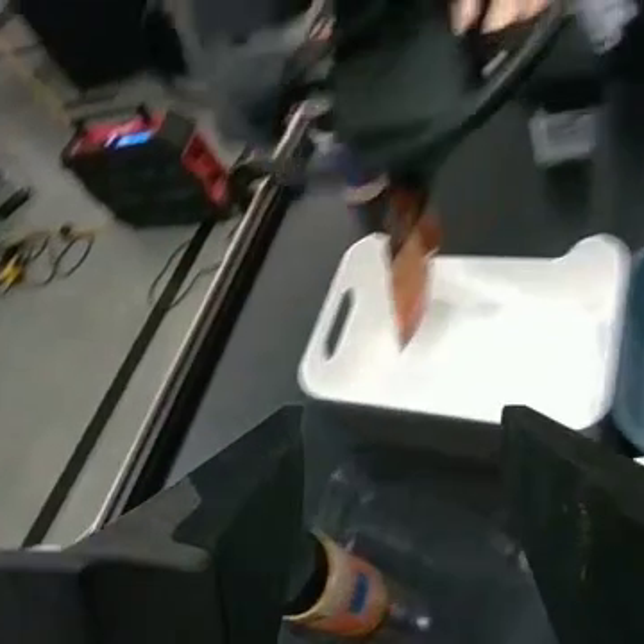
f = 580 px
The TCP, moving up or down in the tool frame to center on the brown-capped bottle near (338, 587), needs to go 18.2 centimeters down.
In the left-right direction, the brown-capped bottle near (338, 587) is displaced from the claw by 1.8 centimeters left.
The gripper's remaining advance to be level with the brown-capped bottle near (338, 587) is 14.8 centimeters.
